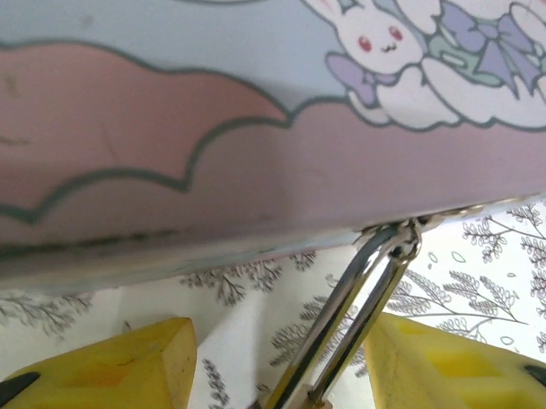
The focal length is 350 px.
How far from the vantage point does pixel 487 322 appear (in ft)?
0.45

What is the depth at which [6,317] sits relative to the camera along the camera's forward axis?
0.274 ft

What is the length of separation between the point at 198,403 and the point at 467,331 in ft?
0.33

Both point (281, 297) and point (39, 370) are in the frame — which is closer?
point (39, 370)

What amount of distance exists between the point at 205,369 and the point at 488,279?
117mm

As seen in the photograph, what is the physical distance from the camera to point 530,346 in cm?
14.0

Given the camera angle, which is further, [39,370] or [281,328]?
[281,328]

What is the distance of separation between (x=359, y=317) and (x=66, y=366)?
0.211ft

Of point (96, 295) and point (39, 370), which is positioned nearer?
point (39, 370)

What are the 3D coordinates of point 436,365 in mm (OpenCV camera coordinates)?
(34, 34, 72)

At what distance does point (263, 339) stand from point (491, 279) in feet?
0.33

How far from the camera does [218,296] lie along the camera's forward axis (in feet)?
0.34

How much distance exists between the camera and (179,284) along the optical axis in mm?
100

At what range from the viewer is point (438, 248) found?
0.451 feet

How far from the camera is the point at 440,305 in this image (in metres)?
0.13

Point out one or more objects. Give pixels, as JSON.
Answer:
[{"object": "tin", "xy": [161, 123]}]

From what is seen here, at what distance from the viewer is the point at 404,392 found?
0.07 metres

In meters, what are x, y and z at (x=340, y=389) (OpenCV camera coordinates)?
(0.021, 0.057, 0.108)
